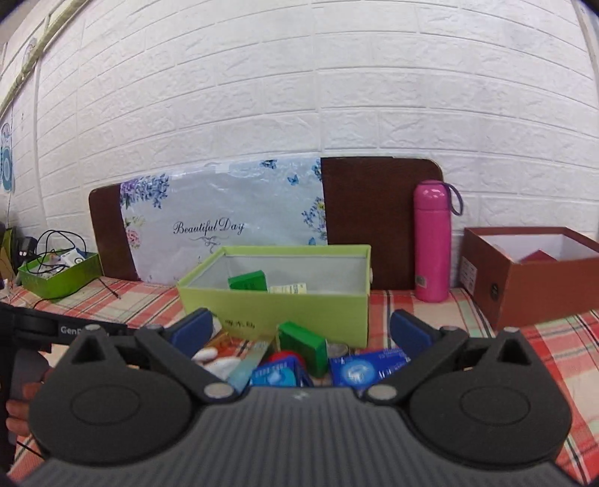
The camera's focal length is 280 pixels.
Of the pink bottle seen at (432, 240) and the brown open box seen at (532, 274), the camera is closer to the brown open box.
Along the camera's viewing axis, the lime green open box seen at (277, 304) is 14 inches out.
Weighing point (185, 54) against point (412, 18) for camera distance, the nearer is point (412, 18).
